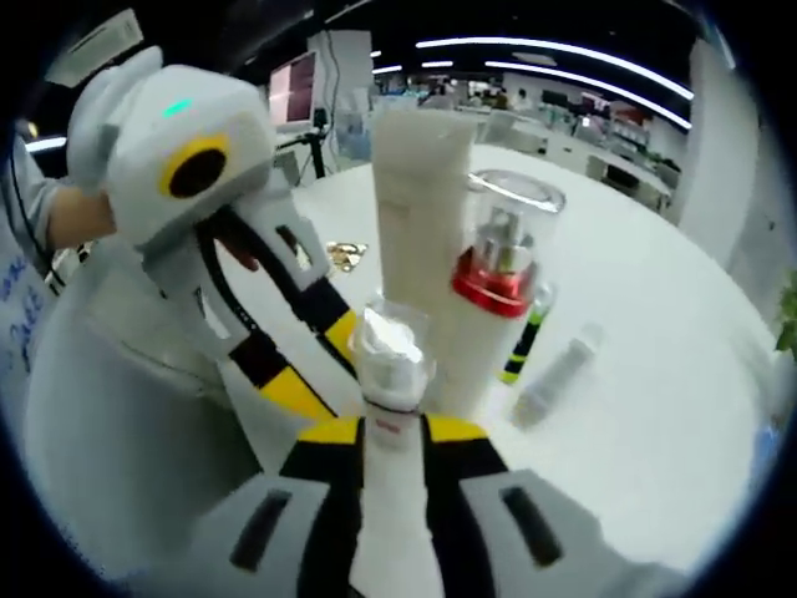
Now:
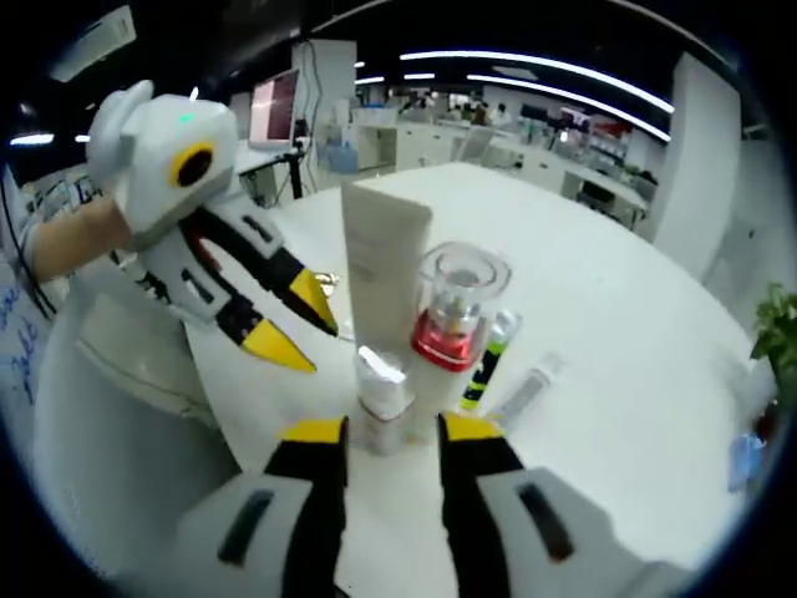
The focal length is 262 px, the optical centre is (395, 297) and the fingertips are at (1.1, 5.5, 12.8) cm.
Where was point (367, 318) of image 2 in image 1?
[400, 262]
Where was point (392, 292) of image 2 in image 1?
[430, 233]
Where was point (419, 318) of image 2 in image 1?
[461, 257]
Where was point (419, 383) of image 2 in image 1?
[460, 339]
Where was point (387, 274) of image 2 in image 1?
[425, 211]
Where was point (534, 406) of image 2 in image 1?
[577, 379]
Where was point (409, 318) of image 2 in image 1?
[449, 258]
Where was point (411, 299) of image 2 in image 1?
[451, 242]
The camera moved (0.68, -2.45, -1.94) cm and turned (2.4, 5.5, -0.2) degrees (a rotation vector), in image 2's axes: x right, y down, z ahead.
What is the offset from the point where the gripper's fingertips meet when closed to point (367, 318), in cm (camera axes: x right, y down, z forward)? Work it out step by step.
In image 1: (400, 262)
Lens distortion: small
Without the rotation = (400, 262) rotated by (-2.4, -5.5, 0.2) degrees = (375, 273)
Shift in y = 273 - 318 = -45 px
Pixels from centre = 273 - 297 = -24 px
Depth = (focal length * move down - pixels from centre * move ahead) / shift = (262 * (-2.45) - (-24) * (-1.94)) / (-45) = (-641.9 - 46.56) / (-45) = -688.46 / (-45) = 15.3 cm
Right of the camera = (x - centre x) * depth / focal length = (367 - 395) * 15.3 / 262 = -1.6 cm
Down from the camera = (y - centre y) * depth / focal length = (318 - 297) * 15.3 / 262 = 1.2 cm
Offset = (right, down, depth) - fingertips = (-1.6, 1.2, 15.3) - (1.1, 5.5, 12.8) = (-2.7, -4.3, 2.5) cm
Is that point where the fingertips would close? no
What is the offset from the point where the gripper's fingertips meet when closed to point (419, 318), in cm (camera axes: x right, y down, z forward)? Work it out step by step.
In image 1: (461, 257)
Lens distortion: small
Without the rotation = (461, 257) rotated by (-2.4, -5.5, 0.2) degrees = (435, 269)
Shift in y = 269 - 318 = -49 px
Pixels from centre = 269 - 297 = -28 px
Depth = (focal length * move down - pixels from centre * move ahead) / shift = (262 * (-2.45) - (-28) * (-1.94)) / (-49) = (-641.9 - 54.32) / (-49) = -696.22 / (-49) = 14.2 cm
Right of the camera = (x - centre x) * depth / focal length = (419 - 395) * 14.2 / 262 = 1.3 cm
Down from the camera = (y - centre y) * depth / focal length = (318 - 297) * 14.2 / 262 = 1.1 cm
Offset = (right, down, depth) - fingertips = (1.3, 1.1, 14.2) - (1.1, 5.5, 12.8) = (0.2, -4.4, 1.4) cm
Is that point where the fingertips would close? no
